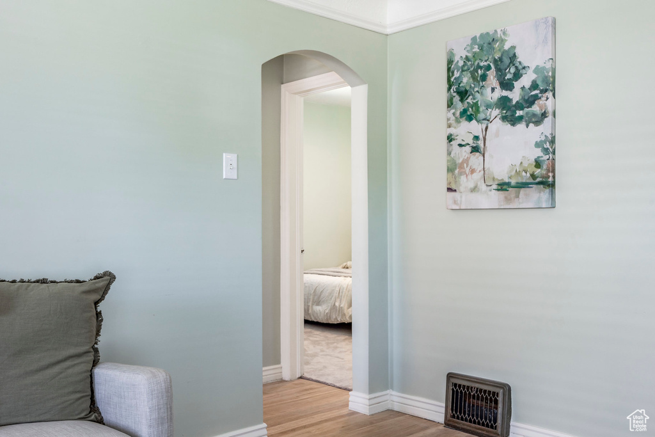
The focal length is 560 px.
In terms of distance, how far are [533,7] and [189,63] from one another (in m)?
1.67

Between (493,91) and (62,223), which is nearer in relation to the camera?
(62,223)

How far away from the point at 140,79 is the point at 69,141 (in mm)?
402

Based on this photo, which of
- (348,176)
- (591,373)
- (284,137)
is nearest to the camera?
(591,373)

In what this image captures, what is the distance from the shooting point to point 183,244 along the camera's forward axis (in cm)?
247

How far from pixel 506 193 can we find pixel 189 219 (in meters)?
1.55

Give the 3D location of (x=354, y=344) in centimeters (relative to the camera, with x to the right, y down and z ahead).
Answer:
(16, 74, 330)

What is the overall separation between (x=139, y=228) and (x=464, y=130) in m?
1.71

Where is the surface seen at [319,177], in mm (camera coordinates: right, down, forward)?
(-101, -518, 7109)

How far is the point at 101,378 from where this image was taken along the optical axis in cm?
179

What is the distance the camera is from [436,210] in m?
3.13

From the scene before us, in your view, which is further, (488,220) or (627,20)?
(488,220)

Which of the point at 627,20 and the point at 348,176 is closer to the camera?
the point at 627,20

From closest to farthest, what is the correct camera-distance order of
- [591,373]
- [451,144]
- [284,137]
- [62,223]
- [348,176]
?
1. [62,223]
2. [591,373]
3. [451,144]
4. [284,137]
5. [348,176]

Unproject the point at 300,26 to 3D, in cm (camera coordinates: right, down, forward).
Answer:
(-14, -99, 291)

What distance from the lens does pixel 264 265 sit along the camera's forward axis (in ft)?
12.7

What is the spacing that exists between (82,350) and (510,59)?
2303mm

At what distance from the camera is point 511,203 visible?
9.18 ft

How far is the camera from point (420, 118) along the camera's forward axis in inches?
126

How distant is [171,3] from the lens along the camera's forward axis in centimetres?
243

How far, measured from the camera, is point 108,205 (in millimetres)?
2242

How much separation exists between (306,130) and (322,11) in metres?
3.97

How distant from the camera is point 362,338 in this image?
3242mm
